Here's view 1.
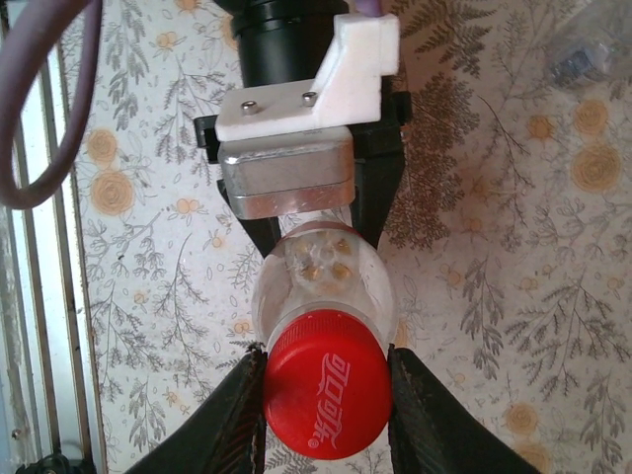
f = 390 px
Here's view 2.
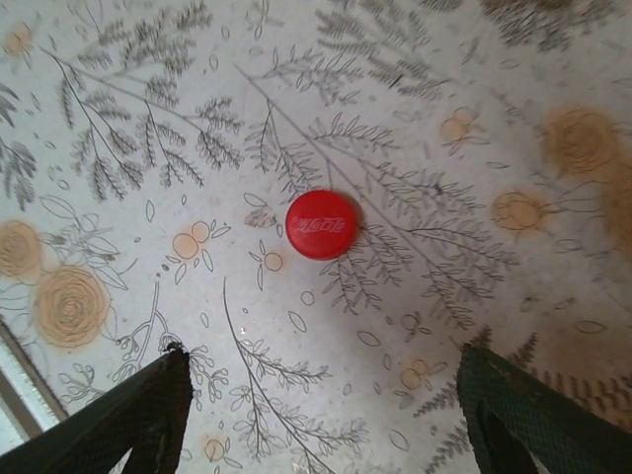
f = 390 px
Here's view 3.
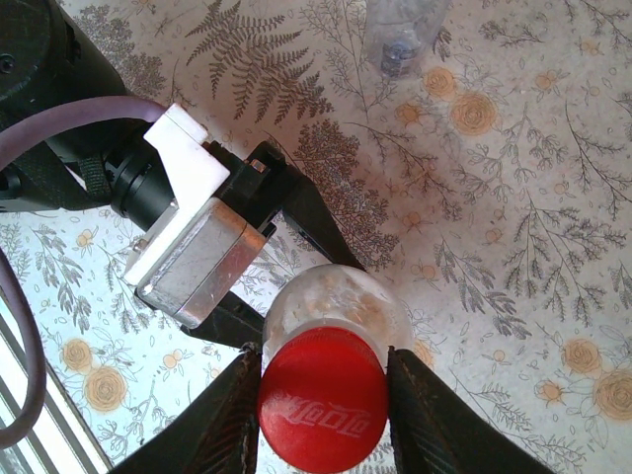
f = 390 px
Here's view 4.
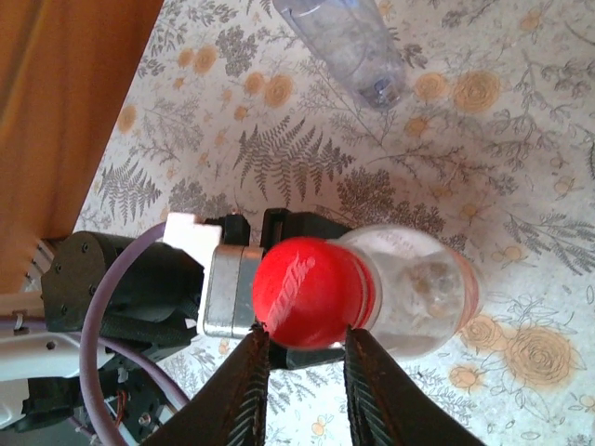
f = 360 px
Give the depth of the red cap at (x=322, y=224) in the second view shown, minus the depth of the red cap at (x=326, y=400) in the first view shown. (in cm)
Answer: 7.3 centimeters
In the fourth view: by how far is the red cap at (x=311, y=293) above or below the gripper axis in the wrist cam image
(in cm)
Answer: 1.3 centimeters up
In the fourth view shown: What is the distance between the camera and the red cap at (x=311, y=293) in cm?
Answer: around 9.6 centimeters
